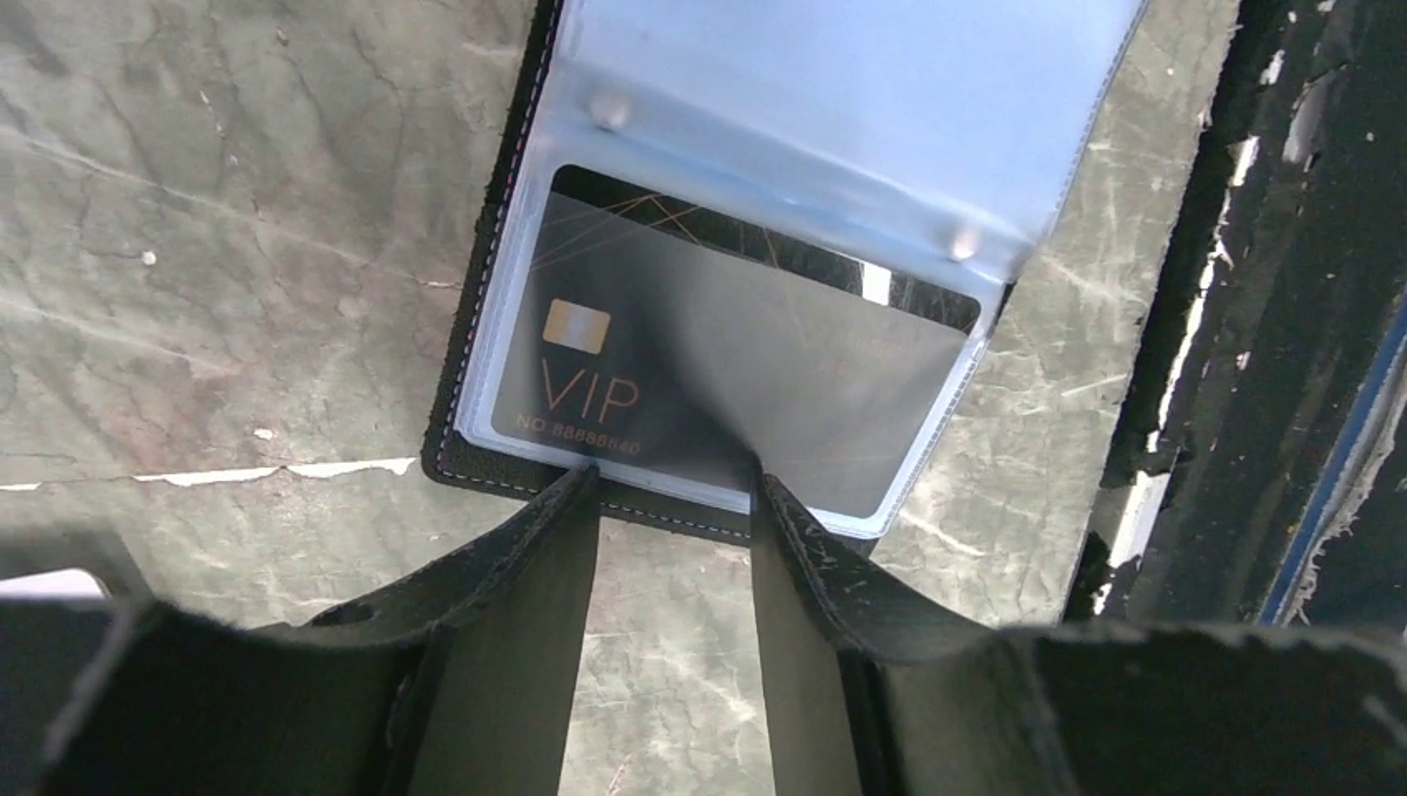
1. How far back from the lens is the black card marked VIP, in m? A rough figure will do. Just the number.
0.14
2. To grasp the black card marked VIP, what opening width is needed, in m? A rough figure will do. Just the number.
0.05
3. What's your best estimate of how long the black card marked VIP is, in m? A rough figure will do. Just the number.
0.09
